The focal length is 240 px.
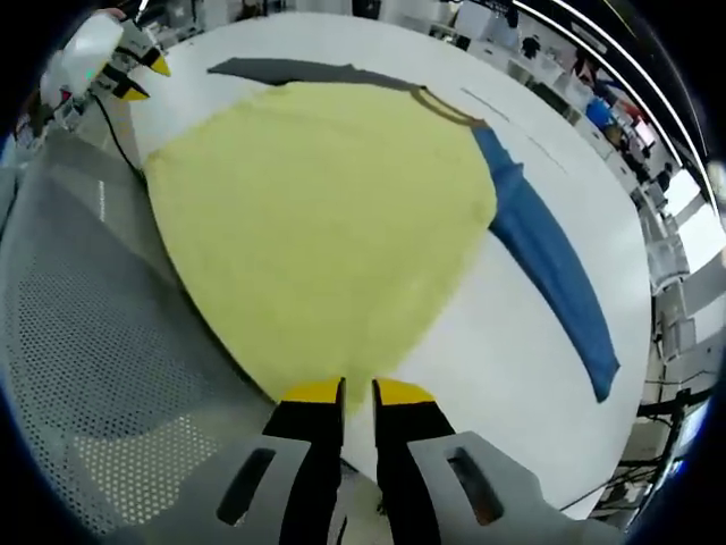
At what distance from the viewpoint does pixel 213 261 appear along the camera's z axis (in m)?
0.165

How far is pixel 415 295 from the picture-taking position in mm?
176

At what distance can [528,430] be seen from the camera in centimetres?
14.0

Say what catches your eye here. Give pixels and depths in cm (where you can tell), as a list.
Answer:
- blue sleeve (550, 267): 20.8 cm
- grey perforated metal panel (91, 341)
- broad white round-edged worktable (545, 341): 17.5 cm

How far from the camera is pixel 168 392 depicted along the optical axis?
0.400ft

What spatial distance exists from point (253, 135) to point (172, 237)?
0.146 meters

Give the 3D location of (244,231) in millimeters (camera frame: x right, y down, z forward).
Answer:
(-93, -34, 178)

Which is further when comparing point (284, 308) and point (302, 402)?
point (284, 308)

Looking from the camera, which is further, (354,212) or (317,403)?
(354,212)

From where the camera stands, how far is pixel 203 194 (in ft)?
0.615

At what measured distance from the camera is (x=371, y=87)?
0.295 meters

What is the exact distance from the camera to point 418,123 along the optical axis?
10.47 inches

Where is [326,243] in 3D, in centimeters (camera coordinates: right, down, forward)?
(-2.5, -2.3, 18.3)

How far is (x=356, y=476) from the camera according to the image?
0.398 ft

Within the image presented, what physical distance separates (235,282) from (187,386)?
0.294ft

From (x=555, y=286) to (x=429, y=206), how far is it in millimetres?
170

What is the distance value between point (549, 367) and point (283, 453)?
0.239 metres

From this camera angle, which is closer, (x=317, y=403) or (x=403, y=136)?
(x=317, y=403)
